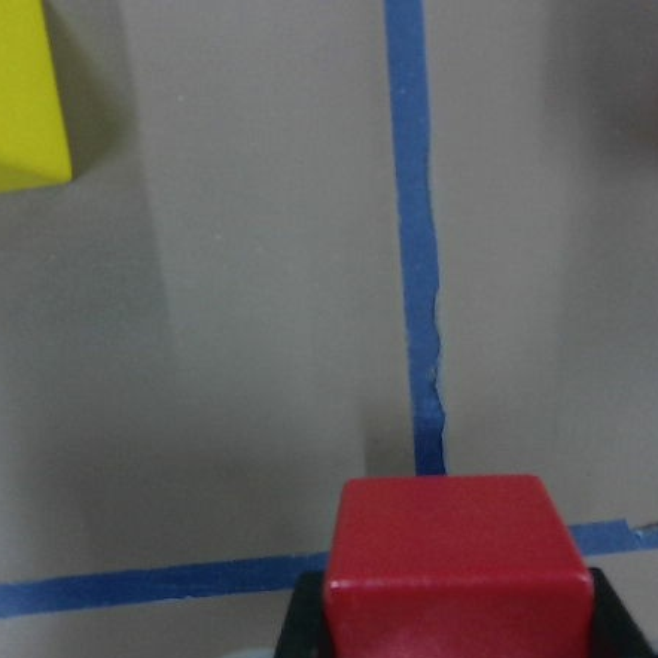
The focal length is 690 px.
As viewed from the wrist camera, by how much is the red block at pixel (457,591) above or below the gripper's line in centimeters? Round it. 2 cm up
